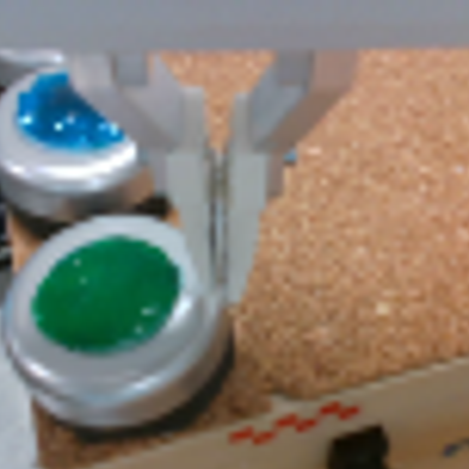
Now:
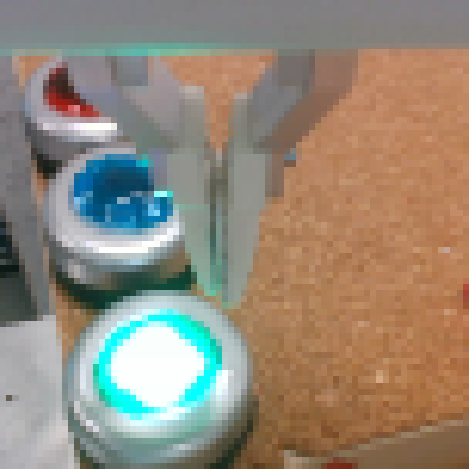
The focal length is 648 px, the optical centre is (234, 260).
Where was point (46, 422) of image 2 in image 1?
hidden
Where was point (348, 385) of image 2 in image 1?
[345, 319]
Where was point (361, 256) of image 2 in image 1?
[359, 178]
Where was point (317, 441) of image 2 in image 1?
[309, 381]
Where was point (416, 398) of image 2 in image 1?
[426, 329]
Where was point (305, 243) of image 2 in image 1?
[295, 168]
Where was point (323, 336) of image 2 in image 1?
[316, 266]
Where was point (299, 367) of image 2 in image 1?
[288, 301]
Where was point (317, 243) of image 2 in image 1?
[309, 168]
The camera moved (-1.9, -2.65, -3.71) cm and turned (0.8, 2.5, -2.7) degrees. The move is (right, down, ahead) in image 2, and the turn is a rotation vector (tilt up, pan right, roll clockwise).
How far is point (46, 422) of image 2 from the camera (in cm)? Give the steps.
Same point in image 1: hidden, so can't triangulate
Estimated depth ≈ 72.2 cm
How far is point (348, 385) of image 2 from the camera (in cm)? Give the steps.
Same point in image 1: (345, 319)
Lens distortion: small
Without the rotation = (345, 319) rotated by (-0.8, -2.5, 2.7) degrees = (313, 332)
Parallax in y = 332 - 385 = -53 px
Pixels from centre = 332 - 260 = 72 px
Depth = (focal length × move down - pixels from centre × move ahead) / parallax = (648 × (-2.65) - 72 × (-3.71)) / (-53) = (-1717.2 - (-267.12)) / (-53) = -1450.08 / (-53) = 27.4 cm
